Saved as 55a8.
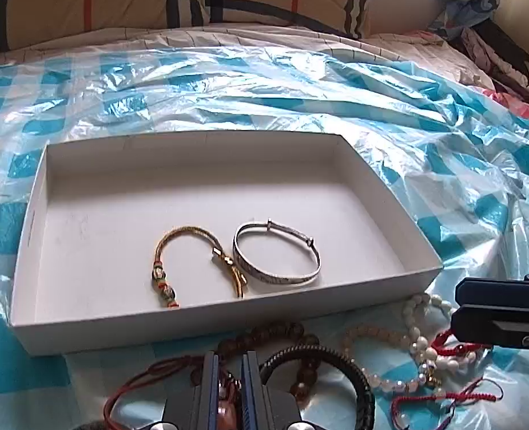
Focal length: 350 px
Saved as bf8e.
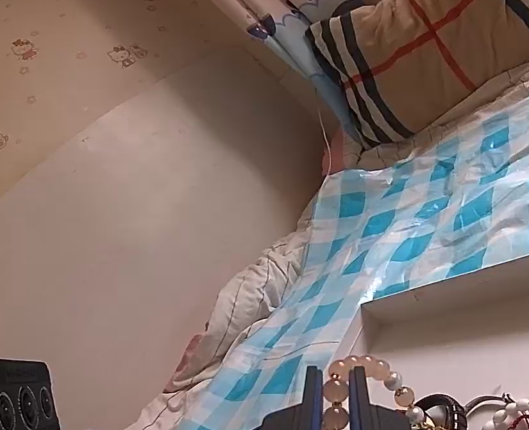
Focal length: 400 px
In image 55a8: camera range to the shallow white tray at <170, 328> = 17.8 centimetres.
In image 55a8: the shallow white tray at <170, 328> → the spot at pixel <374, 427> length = 12.9 centimetres.
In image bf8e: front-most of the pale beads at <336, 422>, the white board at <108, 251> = The pale beads.
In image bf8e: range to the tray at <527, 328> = 22.4 centimetres.
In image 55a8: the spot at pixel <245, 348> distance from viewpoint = 19.1 centimetres.
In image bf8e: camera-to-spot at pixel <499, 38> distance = 66.3 centimetres.
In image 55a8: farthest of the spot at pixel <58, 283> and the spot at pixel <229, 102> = The spot at pixel <229, 102>.
